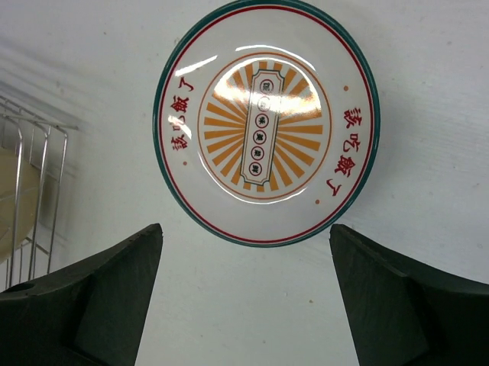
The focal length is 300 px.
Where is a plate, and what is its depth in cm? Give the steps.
Location: (267, 116)
Endpoints: (153, 123), (379, 123)
Apparent span = 379 - 153 = 226 px
True span ≈ 19.2 cm
Distance from the camera = focal length * true span / apparent span = 300 * 19.2 / 226 = 25.5 cm
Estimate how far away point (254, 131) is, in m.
0.258
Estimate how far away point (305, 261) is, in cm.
27.6
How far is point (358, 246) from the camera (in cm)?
11.0
